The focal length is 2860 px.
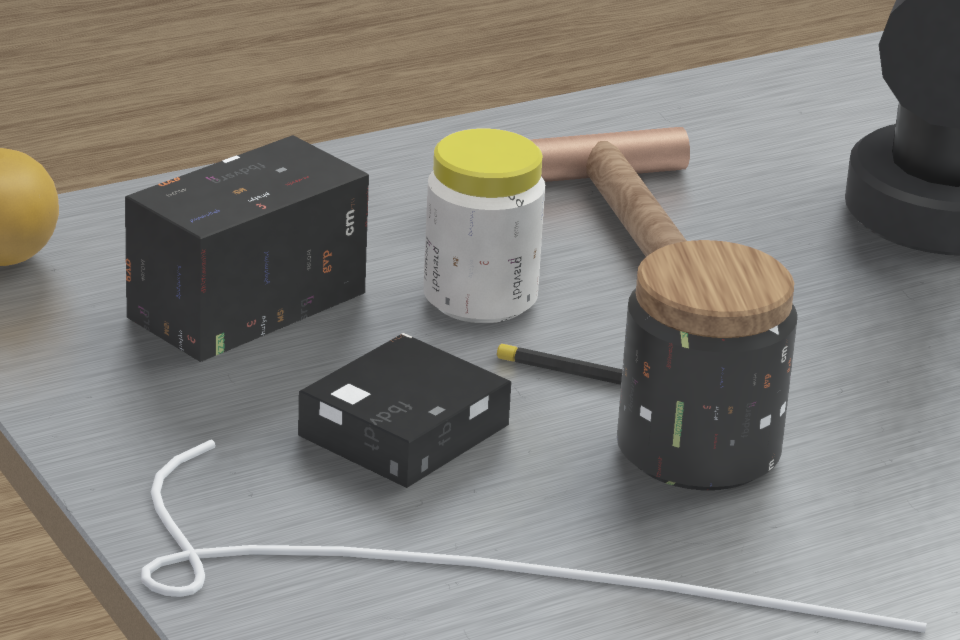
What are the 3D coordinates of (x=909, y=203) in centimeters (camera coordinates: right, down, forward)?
(25.3, -6.9, 168.0)

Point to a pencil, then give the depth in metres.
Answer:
(559, 363), 1.546 metres

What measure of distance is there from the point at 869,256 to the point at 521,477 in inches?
13.06

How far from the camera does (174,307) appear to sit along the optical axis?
5.054ft

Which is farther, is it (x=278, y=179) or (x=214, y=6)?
(x=214, y=6)

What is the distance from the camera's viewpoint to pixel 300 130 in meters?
3.443

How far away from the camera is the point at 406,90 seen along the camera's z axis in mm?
3557

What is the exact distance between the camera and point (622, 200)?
1.689 meters

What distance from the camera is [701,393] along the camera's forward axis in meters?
1.419

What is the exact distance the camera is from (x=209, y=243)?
4.950 ft

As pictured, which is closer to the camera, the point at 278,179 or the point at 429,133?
the point at 278,179

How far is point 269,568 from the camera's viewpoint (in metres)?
1.374

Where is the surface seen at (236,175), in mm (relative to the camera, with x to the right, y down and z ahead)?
(-134, -79, 1568)

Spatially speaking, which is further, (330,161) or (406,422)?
(330,161)

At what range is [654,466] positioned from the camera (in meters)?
1.449

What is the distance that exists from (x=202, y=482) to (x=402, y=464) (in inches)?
3.98

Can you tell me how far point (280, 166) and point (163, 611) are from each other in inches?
12.98

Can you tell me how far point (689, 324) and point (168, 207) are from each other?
0.304 meters
